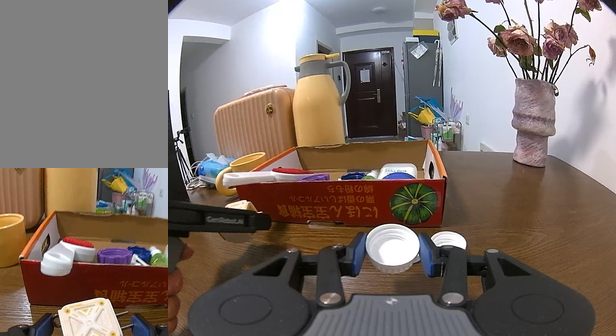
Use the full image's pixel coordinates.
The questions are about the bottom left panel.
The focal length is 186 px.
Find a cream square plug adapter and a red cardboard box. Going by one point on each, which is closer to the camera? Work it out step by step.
Cream square plug adapter: at (90, 328), depth ≈ 12.6 cm
Red cardboard box: at (131, 284), depth ≈ 22.1 cm
Depths: 12.6 < 22.1
Closer: cream square plug adapter
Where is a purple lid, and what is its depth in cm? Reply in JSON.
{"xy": [114, 256], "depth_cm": 27.2}
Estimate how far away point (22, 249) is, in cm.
33.3
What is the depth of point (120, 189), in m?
2.38
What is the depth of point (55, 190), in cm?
41.5
